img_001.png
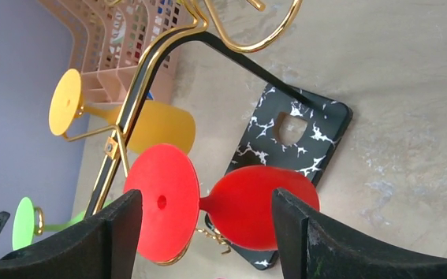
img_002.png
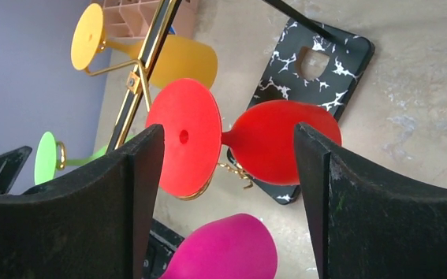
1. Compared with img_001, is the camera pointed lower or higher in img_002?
lower
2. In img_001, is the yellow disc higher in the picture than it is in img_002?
no
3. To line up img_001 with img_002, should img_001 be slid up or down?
up
